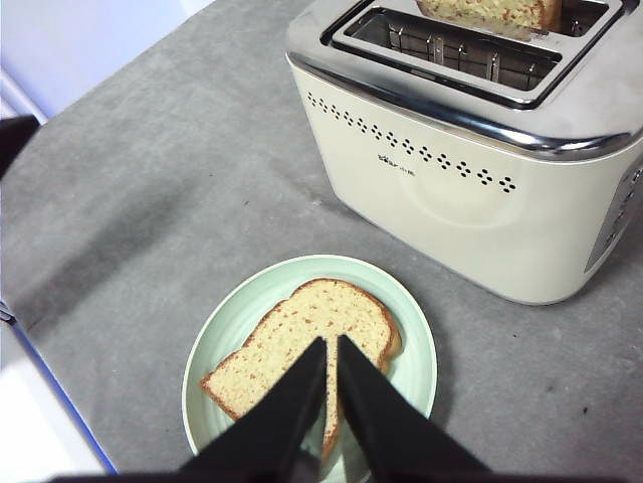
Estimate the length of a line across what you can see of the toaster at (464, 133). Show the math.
Real span: about 18.2 cm
Edge pixels: (464, 25), (464, 277)
Apparent span = 277 - 25 = 252 px
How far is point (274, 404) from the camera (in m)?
0.09
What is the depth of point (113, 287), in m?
0.47
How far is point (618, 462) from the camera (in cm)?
28.7
